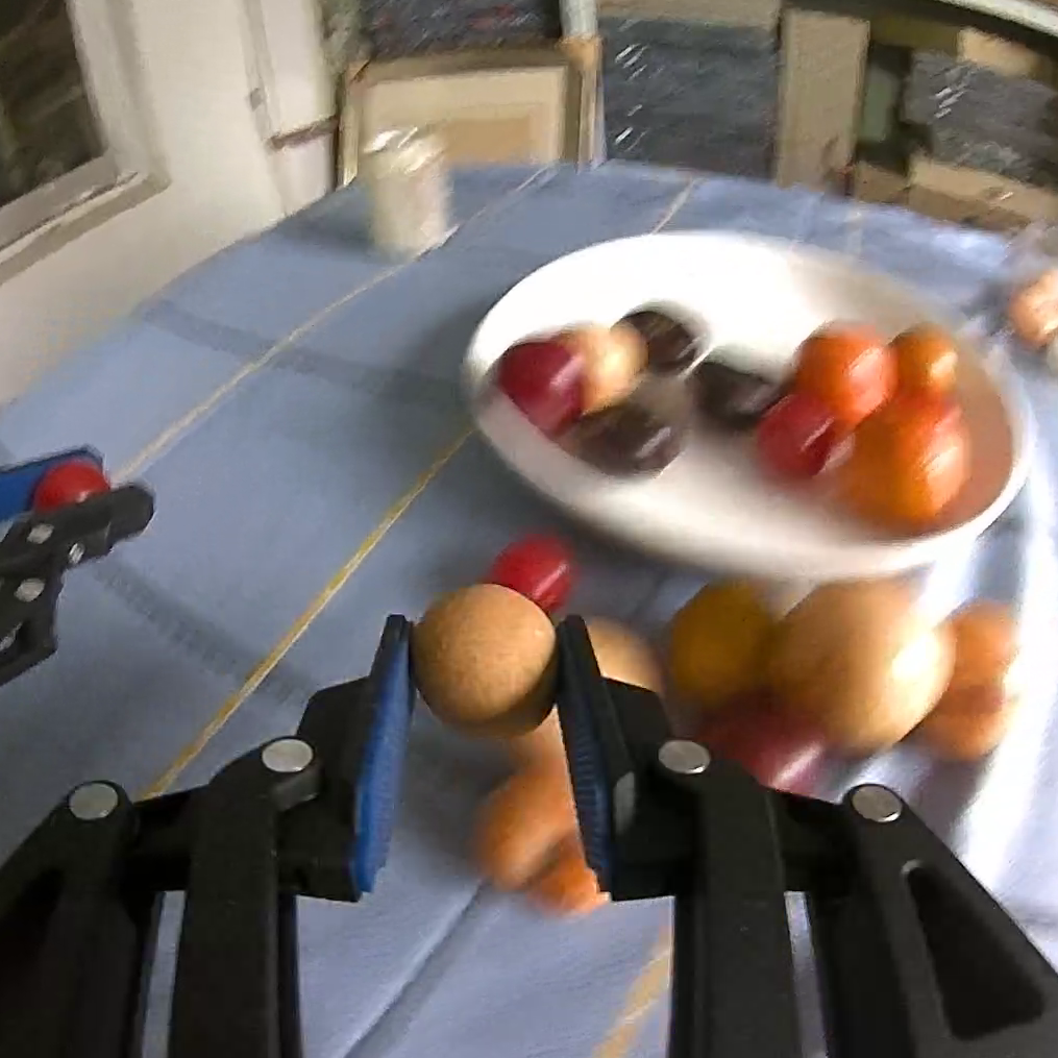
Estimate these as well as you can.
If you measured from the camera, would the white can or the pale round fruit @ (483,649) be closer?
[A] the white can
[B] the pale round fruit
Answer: B
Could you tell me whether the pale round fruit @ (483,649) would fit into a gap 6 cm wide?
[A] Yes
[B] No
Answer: A
